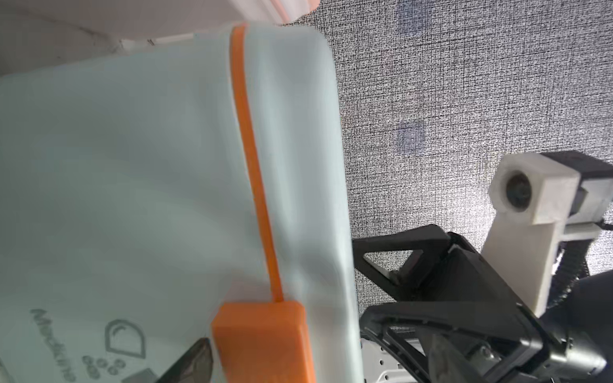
How far does the camera sit from the spot at (280, 323)? I need it in cm.
roughly 8.7 centimetres
How far back from the lens is the spot at (132, 114)? I need it in cm.
roughly 8.4 centimetres
Estimate how far from the lens the spot at (236, 164) is. I need it in cm.
roughly 8.3 centimetres
Would the spot at (83, 347) be more than 22 centimetres from the camera in this shot? Write 1 for yes and 0 for no.
0
From the spot at (280, 323), how far is the spot at (83, 347)? I need it in cm.
roughly 9.1 centimetres
